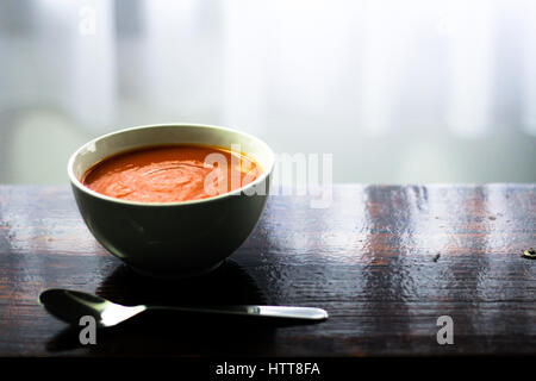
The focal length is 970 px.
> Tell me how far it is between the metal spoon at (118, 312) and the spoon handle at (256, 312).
Approx. 3.5in
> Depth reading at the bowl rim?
Approx. 23.9in
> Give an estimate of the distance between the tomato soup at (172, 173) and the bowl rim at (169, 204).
Approx. 3.0in
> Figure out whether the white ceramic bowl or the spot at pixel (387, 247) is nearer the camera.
The white ceramic bowl
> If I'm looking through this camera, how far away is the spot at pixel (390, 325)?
Approx. 24.4in
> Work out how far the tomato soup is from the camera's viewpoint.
Approx. 26.7in
